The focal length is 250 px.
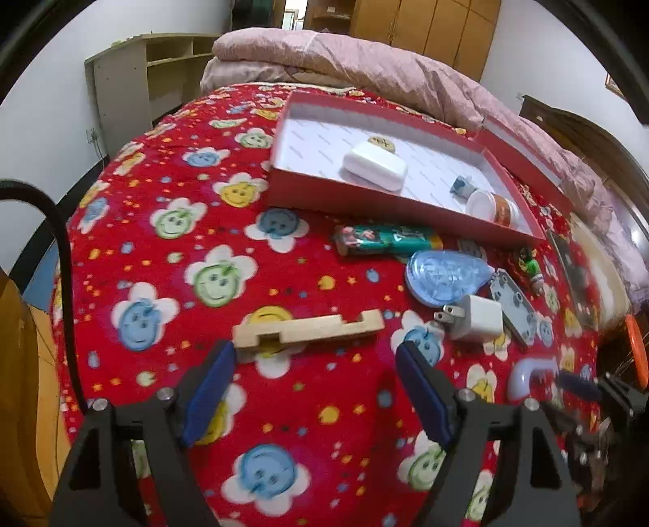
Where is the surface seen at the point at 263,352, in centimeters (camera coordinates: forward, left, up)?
(12.1, 2.6, -3.9)

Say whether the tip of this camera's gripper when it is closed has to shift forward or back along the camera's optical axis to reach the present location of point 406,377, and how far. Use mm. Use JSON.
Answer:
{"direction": "back", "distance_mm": 30}

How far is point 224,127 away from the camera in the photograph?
21.5 centimetres

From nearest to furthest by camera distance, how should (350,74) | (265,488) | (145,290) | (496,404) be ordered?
(496,404) < (265,488) < (145,290) < (350,74)

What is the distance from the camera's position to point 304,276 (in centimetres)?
14.7

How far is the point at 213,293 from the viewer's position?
131 millimetres

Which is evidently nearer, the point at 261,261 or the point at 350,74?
the point at 261,261

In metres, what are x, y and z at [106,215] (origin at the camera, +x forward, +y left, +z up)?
(0.139, 0.162, 0.048)

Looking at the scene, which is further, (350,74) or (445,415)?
(350,74)

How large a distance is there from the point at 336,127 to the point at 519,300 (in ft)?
0.85

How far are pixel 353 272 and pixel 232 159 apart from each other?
141mm

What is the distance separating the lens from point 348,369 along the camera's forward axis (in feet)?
0.40

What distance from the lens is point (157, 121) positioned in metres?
1.32

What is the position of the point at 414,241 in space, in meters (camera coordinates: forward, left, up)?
(0.161, -0.070, 0.025)

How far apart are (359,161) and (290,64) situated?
2.146ft

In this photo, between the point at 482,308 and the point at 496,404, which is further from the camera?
the point at 482,308

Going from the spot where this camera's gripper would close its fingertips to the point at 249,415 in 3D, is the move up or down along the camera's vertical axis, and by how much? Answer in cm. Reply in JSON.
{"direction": "down", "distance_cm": 3.2}

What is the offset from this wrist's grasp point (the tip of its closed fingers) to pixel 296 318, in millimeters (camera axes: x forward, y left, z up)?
(2, 9, 12)

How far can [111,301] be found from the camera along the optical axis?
11.1 cm

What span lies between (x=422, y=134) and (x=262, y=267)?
27.4cm

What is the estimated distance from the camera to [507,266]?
7.10 inches

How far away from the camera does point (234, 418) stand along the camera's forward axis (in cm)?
10.1

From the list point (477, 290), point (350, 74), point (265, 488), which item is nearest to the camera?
point (265, 488)

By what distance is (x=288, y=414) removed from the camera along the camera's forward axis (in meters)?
0.11

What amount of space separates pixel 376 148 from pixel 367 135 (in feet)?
0.24

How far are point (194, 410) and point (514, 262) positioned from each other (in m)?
0.26

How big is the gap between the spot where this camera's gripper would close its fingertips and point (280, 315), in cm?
2.3
